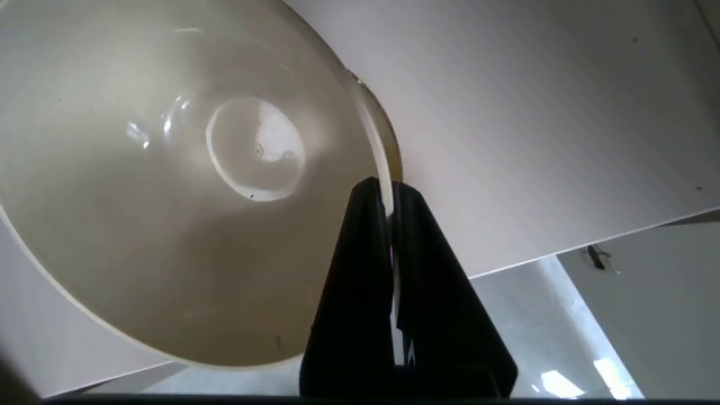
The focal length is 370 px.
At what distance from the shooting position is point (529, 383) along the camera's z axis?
1.850 ft

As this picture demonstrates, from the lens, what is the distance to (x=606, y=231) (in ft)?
0.605

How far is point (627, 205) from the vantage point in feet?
0.598

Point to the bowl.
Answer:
(192, 169)
